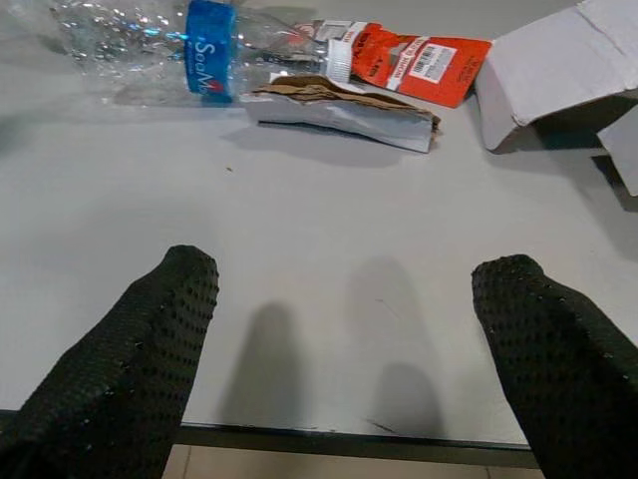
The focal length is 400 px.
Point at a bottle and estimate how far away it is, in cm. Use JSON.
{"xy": [217, 50], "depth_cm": 20.6}
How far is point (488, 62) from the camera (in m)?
0.22
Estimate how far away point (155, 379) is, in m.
0.07
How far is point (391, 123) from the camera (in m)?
0.19
